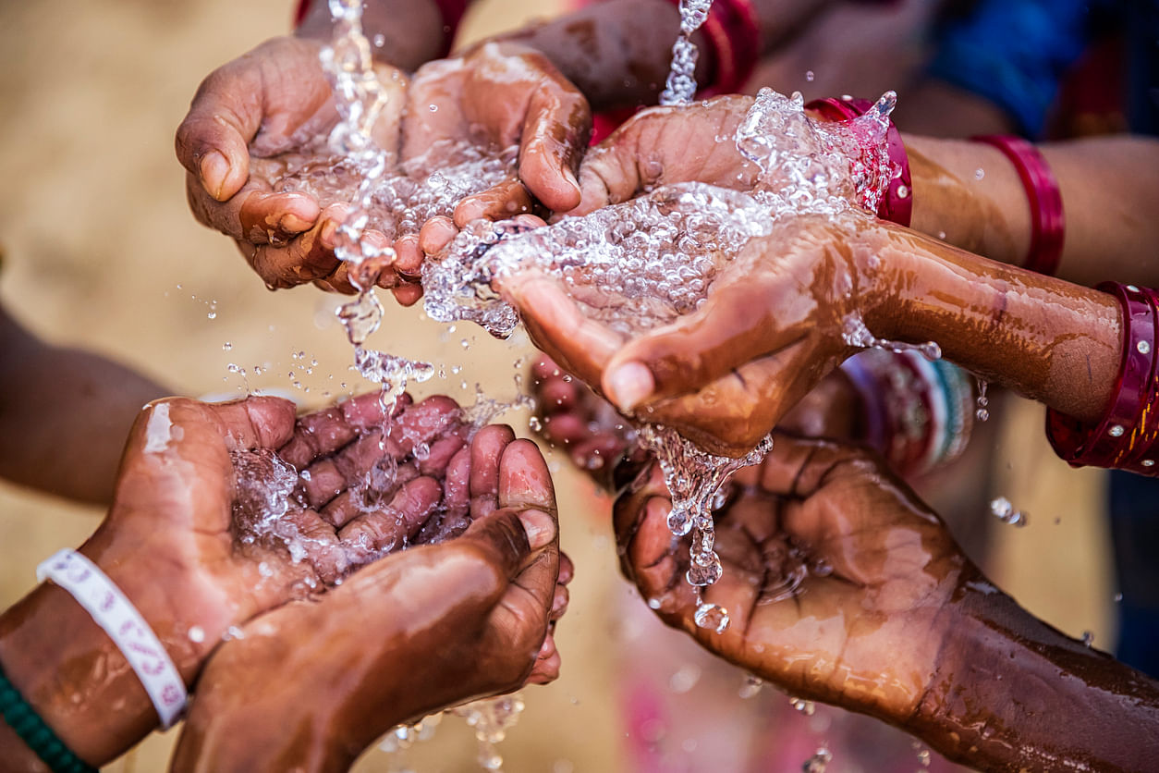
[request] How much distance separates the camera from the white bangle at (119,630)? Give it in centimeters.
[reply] 30.2 cm
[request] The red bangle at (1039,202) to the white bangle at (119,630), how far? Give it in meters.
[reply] 0.338 m
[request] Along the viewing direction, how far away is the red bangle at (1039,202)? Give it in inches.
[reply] 16.4 in
